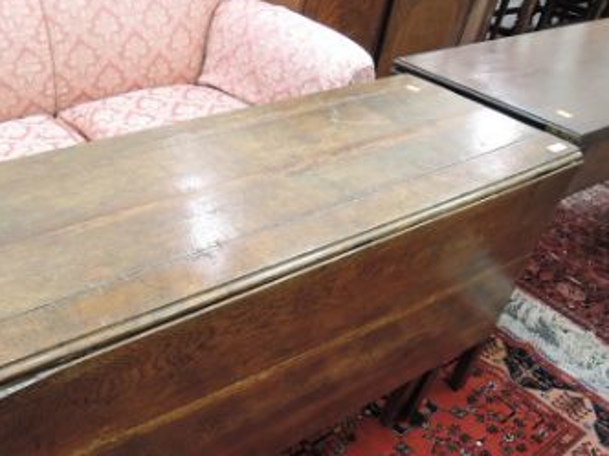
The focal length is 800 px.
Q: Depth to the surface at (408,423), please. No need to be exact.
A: It's about 188 centimetres away.
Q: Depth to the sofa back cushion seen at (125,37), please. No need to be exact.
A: It's about 232 centimetres away.
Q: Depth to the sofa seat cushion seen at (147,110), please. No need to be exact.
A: It's about 226 centimetres away.
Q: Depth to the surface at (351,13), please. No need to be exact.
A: It's about 288 centimetres away.
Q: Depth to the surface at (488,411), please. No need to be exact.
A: It's about 192 centimetres away.
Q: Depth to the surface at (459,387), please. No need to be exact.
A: It's about 196 centimetres away.
